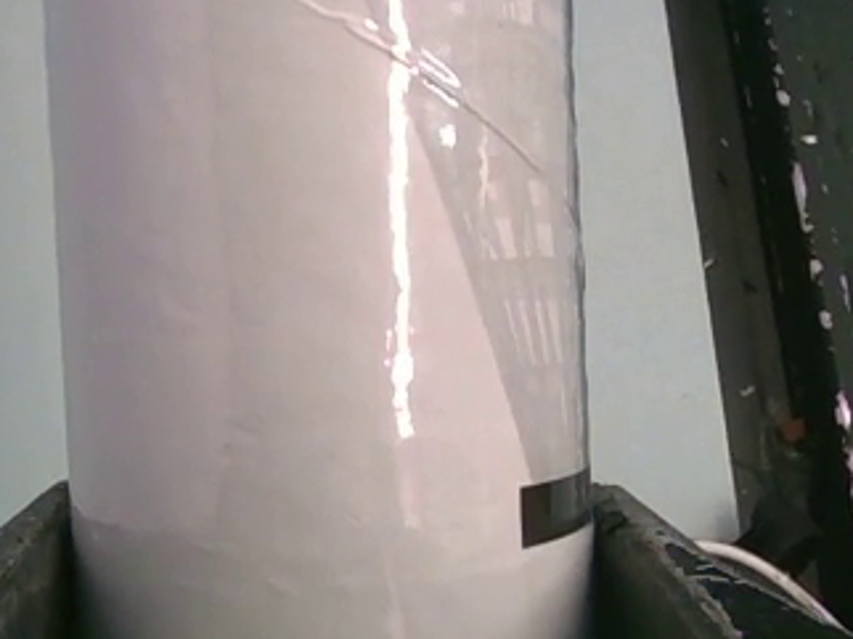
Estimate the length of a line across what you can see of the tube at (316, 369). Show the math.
True size ≈ 5.4 cm
Edge pixels: (66, 380), (582, 359)
Size in pixels = √((582 − 66)² + (380 − 359)²) = 516 px
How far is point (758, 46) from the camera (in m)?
0.39
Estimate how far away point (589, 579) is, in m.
0.12
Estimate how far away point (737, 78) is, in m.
0.39
